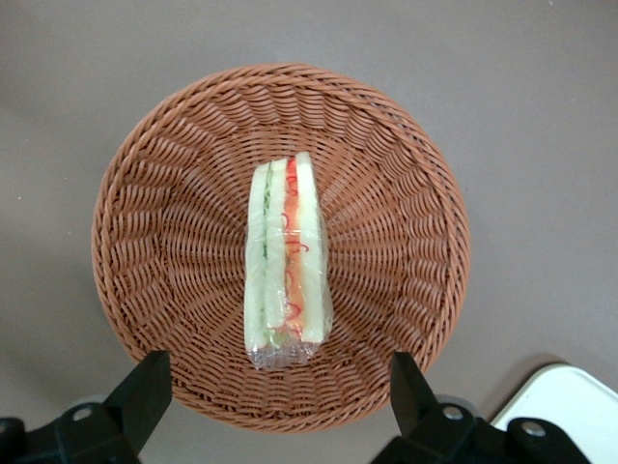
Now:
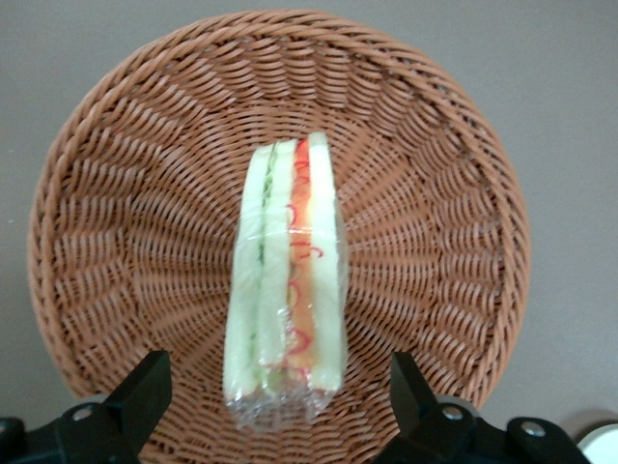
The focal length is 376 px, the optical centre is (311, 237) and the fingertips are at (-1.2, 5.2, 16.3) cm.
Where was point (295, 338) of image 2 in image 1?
[290, 309]
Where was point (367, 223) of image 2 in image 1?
[347, 219]
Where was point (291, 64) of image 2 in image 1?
[278, 101]
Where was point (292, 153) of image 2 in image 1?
[284, 170]
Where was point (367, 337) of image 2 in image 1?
[353, 307]
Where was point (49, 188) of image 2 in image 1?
[104, 210]
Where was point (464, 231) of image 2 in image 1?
[423, 221]
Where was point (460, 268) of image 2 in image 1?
[421, 249]
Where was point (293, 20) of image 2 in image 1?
[277, 71]
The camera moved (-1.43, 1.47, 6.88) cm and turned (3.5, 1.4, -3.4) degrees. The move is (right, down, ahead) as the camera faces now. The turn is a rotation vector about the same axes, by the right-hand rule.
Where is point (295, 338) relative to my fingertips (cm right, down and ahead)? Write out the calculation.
Match in image 1: (290, 309)
Lens distortion: small
Corrected for the turn = (290, 309) rotated by (-3.5, -1.4, 3.4) degrees = (275, 332)
Shift in x = 275 - 295 = -20 px
Pixels from centre = 275 - 311 = -36 px
Depth = (focal length * move right - pixels from centre * move ahead) / shift = (376 * (-1.43) - (-36) * 6.88) / (-20) = (-537.68 - (-247.68)) / (-20) = -290 / (-20) = 14.5 cm
Right of the camera = (x - centre x) * depth / focal length = (295 - 311) * 14.5 / 376 = -0.6 cm
Down from the camera = (y - centre y) * depth / focal length = (338 - 237) * 14.5 / 376 = 3.9 cm
From the fingertips = (right, down, depth) - fingertips = (-0.6, 3.9, 14.5) - (-1.2, 5.2, 16.3) = (0.6, -1.3, -1.8) cm
Would closing now pinch that exact spot? maybe
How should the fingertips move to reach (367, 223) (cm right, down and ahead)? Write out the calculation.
Match in image 1: (347, 219)
Lens distortion: small
Corrected for the turn = (347, 219) rotated by (-3.5, -1.4, 3.4) degrees = (338, 244)
Shift in x = 338 - 367 = -29 px
Pixels from centre = 338 - 311 = 27 px
Depth = (focal length * move right - pixels from centre * move ahead) / shift = (376 * (-1.43) - 27 * 6.88) / (-29) = (-537.68 - 185.76) / (-29) = -723.44 / (-29) = 24.9 cm
Right of the camera = (x - centre x) * depth / focal length = (367 - 311) * 24.9 / 376 = 3.7 cm
Down from the camera = (y - centre y) * depth / focal length = (223 - 237) * 24.9 / 376 = -0.9 cm
From the fingertips = (right, down, depth) - fingertips = (3.7, -0.9, 24.9) - (-1.2, 5.2, 16.3) = (4.9, -6.1, 8.6) cm
Would closing now pinch that exact spot? no
